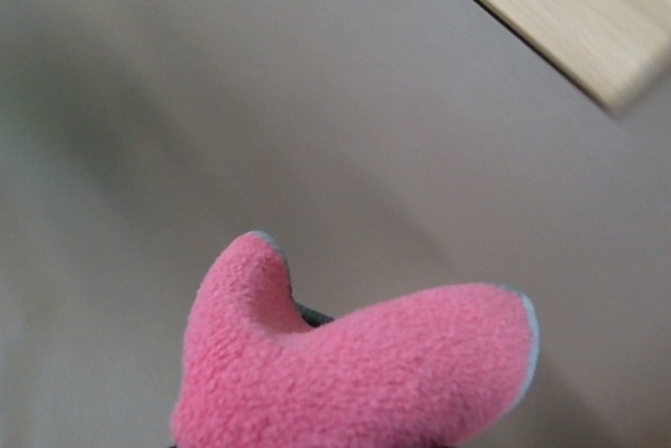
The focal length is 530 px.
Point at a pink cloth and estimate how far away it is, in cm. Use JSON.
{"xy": [293, 414], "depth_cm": 9.6}
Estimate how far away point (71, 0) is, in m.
0.555
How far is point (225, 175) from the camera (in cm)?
46.5
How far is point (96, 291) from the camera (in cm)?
51.6
